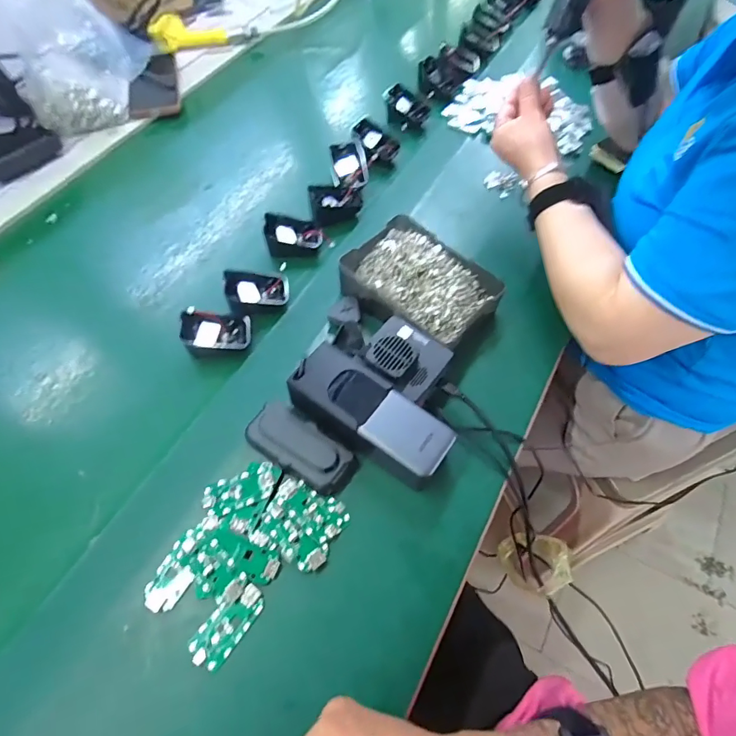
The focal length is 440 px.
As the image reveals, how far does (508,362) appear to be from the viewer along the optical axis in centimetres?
49.8

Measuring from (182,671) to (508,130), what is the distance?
0.60 metres

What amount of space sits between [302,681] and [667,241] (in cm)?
47.8

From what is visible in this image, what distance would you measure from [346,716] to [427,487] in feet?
0.66

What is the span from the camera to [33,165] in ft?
2.26

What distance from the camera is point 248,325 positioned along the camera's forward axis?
50.5cm

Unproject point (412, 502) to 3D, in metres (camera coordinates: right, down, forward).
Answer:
(0.041, 0.126, 0.405)

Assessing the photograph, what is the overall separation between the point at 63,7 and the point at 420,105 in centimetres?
48.6

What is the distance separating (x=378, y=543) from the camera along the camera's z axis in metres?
0.39

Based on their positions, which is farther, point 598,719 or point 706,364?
point 706,364

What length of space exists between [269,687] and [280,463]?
0.580ft

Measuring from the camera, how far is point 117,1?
2.709 feet

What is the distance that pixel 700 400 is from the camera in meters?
0.50

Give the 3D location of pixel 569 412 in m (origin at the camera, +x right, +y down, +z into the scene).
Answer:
(0.279, 0.062, 0.600)

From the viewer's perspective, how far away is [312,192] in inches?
23.05

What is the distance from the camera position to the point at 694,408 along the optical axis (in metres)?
0.50

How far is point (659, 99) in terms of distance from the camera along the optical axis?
0.58m

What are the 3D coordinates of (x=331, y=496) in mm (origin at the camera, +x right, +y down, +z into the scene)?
(-34, 120, 405)

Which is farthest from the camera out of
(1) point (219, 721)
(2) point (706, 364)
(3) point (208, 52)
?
(3) point (208, 52)

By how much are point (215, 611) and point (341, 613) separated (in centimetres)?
10.2

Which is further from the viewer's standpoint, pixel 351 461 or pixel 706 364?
pixel 706 364

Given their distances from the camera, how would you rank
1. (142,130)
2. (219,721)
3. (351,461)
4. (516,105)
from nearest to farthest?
1. (219,721)
2. (351,461)
3. (516,105)
4. (142,130)

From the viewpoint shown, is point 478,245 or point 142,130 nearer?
point 478,245
